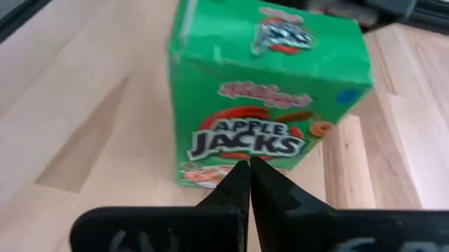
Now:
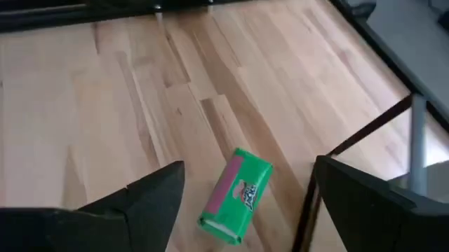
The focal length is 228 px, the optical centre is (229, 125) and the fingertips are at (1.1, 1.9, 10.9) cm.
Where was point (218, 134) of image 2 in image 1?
[331, 169]
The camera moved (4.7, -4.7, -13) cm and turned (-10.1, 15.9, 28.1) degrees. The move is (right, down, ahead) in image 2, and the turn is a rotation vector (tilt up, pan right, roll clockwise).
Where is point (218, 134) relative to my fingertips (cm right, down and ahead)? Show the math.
In image 1: (331, 169)
Lens distortion: small
Without the rotation = (331, 169) rotated by (10.1, -15.9, -28.1) degrees = (262, 94)
Disparity in x = 262 - 218 = 44 px
Pixels from centre = 262 - 229 = 33 px
Depth = (focal length * move right - pixels from centre * move ahead) / disparity = (228 * 4.7 - 33 * (-13)) / 44 = (1071.6 - (-429)) / 44 = 1500.6 / 44 = 34.1 cm
Right of the camera = (x - centre x) * depth / focal length = (218 - 229) * 34.1 / 228 = -1.6 cm
Down from the camera = (y - centre y) * depth / focal length = (134 - 125) * 34.1 / 228 = 1.3 cm
From the fingertips = (right, down, depth) - fingertips = (-1.6, 1.3, 34.1) - (1.1, 1.9, 10.9) = (-2.7, -0.6, 23.2) cm
Is that point where the fingertips would close? no
